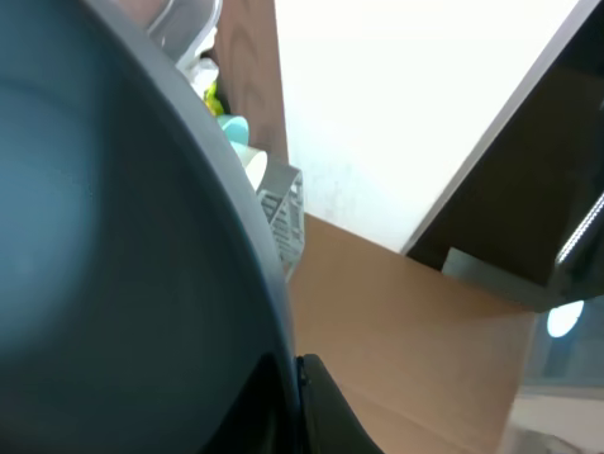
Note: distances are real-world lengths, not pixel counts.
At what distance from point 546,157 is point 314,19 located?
0.62 metres

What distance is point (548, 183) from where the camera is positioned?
0.97 metres

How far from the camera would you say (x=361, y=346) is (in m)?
1.16

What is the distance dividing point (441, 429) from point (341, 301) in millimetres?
421

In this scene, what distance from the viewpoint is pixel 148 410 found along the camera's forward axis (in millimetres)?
140

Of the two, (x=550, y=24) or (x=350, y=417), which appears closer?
(x=350, y=417)

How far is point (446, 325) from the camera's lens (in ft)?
3.91

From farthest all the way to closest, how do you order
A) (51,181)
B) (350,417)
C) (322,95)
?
1. (322,95)
2. (51,181)
3. (350,417)

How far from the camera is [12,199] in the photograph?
13.6 cm

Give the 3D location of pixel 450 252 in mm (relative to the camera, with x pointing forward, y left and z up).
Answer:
(1278, -452, -80)

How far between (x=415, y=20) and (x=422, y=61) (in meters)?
0.07

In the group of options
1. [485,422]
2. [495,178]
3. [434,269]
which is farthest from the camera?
[434,269]

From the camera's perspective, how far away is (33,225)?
13.7cm

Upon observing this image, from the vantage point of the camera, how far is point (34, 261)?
5.49 inches

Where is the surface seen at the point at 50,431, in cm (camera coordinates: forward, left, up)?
(15.0, 9.6, -7.8)

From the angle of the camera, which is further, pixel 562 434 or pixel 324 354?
pixel 562 434

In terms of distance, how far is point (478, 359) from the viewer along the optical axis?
115.9 cm

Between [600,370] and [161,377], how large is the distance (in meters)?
2.76

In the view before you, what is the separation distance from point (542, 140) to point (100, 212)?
939 millimetres

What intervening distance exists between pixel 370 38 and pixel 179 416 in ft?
1.86

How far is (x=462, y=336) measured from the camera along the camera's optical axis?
1180mm

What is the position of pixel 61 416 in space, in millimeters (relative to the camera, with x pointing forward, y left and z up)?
(149, 90, -71)

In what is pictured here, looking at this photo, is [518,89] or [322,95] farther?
[322,95]
